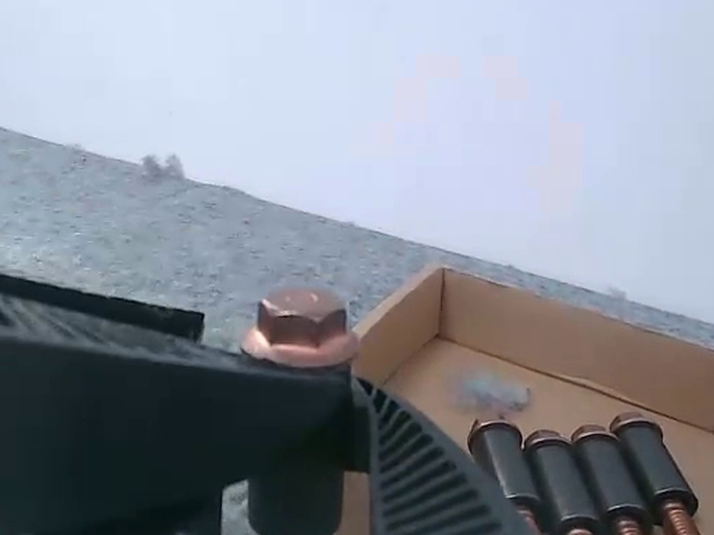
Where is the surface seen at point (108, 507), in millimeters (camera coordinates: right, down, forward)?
(-31, 30, 79)

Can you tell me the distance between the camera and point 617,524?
0.695 ft

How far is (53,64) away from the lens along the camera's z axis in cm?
54.3

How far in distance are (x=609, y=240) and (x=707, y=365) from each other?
155 millimetres

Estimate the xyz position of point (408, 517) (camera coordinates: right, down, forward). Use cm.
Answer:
(0.7, 3.3, 8.3)

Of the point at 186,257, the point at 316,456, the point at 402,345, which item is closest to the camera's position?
the point at 316,456

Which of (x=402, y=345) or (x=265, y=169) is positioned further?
(x=265, y=169)

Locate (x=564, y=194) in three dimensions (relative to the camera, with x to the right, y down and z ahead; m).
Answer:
(0.138, -0.049, 0.420)

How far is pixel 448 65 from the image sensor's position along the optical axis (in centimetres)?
41.9

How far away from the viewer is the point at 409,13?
0.416 meters

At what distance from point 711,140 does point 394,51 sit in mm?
206

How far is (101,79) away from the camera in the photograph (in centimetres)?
52.9

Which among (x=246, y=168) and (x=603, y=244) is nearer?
(x=603, y=244)

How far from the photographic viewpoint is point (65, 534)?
75 mm

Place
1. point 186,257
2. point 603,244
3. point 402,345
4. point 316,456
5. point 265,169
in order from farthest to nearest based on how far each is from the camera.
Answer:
point 265,169, point 603,244, point 186,257, point 402,345, point 316,456

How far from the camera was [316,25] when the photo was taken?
443mm

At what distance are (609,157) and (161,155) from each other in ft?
1.163

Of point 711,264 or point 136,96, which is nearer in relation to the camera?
point 711,264

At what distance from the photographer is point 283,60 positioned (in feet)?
1.514

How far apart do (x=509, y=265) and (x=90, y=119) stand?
381mm

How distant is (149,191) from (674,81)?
0.372 meters

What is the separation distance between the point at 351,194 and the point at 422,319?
0.197m

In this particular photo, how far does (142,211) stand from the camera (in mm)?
446
